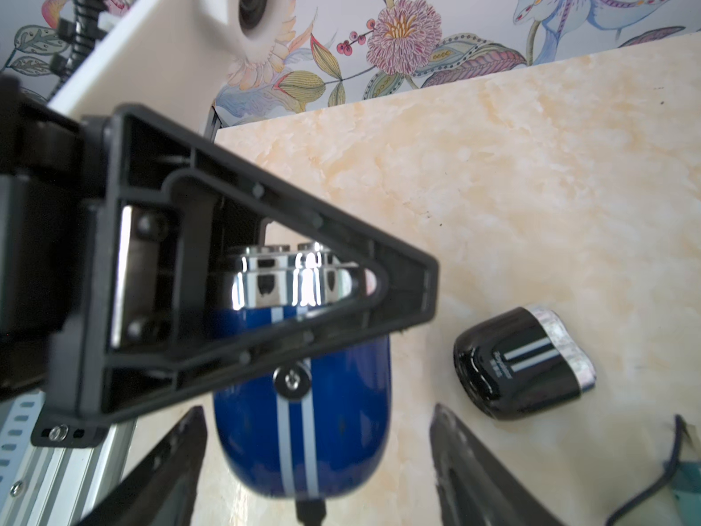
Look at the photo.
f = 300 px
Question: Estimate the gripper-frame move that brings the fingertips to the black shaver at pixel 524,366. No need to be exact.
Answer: Right: 5 inches, down: 2 inches and forward: 3 inches

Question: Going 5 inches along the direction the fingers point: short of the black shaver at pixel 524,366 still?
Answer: No

